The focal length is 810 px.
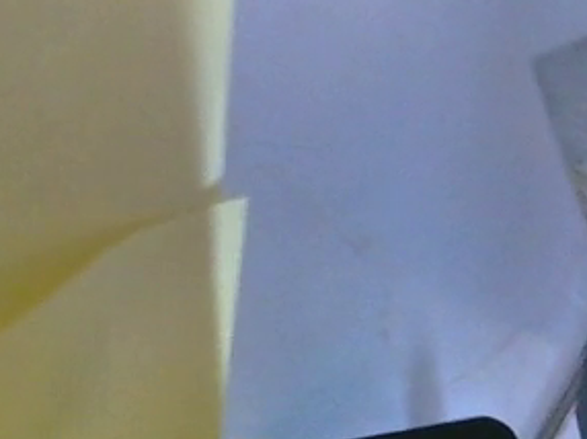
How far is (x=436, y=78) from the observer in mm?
155

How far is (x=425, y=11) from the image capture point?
0.145 meters

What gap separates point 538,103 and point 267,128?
8.6cm

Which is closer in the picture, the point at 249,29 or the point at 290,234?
the point at 249,29

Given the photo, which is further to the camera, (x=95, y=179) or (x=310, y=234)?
(x=310, y=234)

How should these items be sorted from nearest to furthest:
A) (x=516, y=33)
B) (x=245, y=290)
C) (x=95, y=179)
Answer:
(x=95, y=179)
(x=245, y=290)
(x=516, y=33)

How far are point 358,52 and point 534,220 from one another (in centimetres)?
8.9

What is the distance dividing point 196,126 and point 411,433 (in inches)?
2.46

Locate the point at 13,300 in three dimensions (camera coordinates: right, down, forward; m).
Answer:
(-0.036, 0.010, 0.101)

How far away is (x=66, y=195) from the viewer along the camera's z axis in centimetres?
10.2

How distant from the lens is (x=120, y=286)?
0.114 metres

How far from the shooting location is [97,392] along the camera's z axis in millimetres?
117

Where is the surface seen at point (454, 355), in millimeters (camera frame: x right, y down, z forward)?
(38, 32, 197)

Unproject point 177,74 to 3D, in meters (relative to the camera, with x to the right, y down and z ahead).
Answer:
(-0.016, -0.020, 0.109)

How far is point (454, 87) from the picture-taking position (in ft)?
0.526

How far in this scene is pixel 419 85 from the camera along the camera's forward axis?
151 millimetres

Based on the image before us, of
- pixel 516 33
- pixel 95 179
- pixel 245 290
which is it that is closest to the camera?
pixel 95 179

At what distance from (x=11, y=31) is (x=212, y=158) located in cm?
3.8

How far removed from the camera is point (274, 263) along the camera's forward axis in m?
0.137

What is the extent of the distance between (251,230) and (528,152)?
0.288 ft

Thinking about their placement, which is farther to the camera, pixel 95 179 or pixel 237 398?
pixel 237 398

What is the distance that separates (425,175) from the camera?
0.162 m
